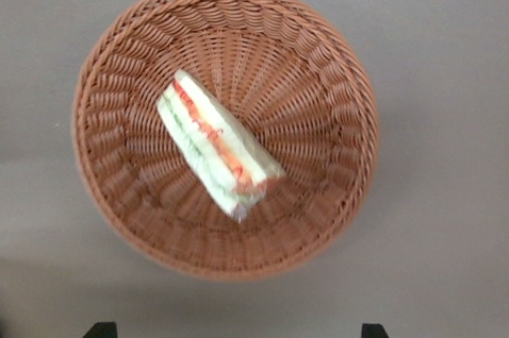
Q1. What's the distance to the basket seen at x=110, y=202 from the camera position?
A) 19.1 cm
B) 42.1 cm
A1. B

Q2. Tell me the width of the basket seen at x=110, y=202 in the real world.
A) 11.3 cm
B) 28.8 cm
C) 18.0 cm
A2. B

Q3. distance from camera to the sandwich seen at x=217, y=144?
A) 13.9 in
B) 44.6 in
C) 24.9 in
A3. A

